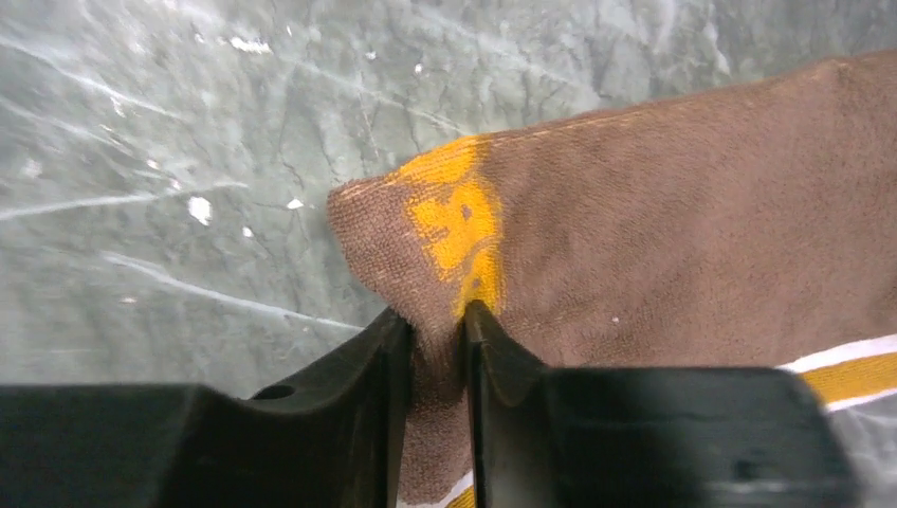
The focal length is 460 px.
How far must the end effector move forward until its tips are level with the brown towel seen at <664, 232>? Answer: approx. 1.8 cm
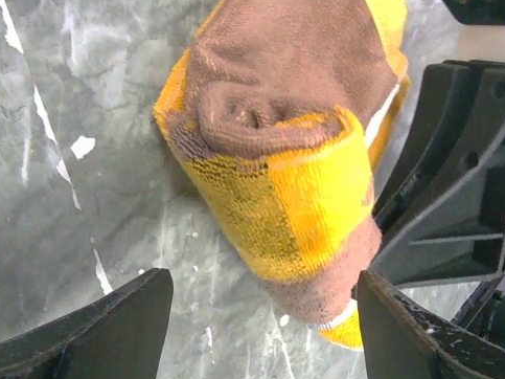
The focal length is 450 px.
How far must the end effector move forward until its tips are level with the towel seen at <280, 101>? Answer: approx. 8.2 cm
